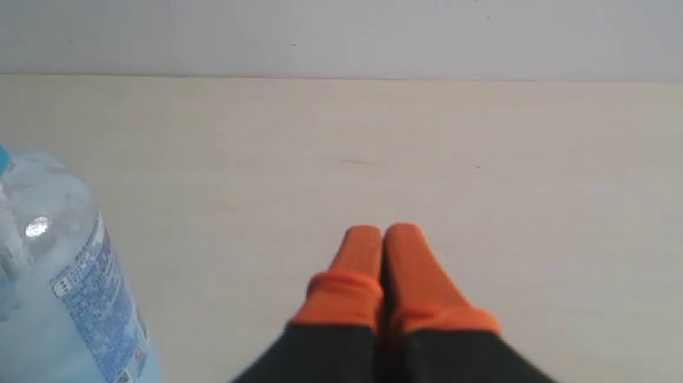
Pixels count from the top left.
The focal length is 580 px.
Operator: Give the sideways, vertical and forward/back distances from the fingertips to the bottle. [m] Answer in a sentence.
Robot: Seen from the gripper's frame, the fingertips reach the bottle by moving 0.150 m left, 0.144 m down and 0.136 m forward.
